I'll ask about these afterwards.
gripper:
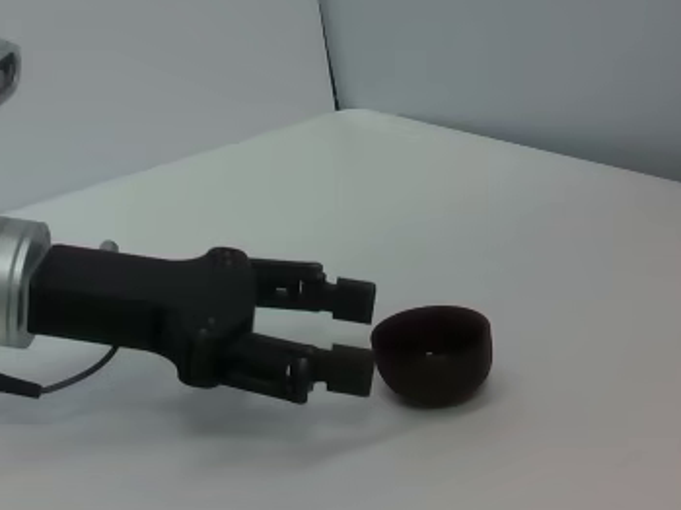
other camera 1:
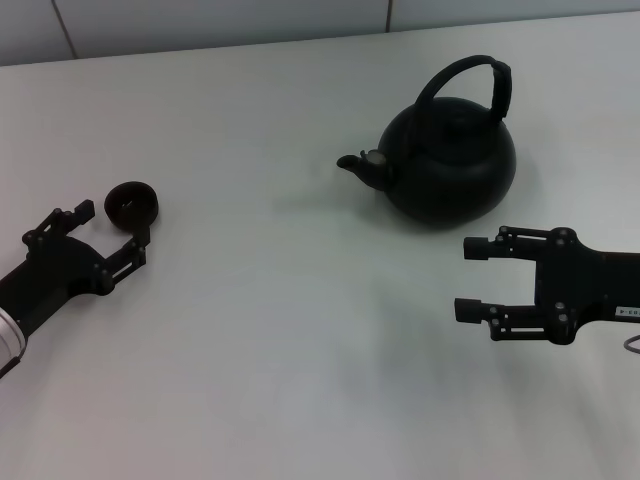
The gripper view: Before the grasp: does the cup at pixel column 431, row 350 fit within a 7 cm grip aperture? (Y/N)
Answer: Y
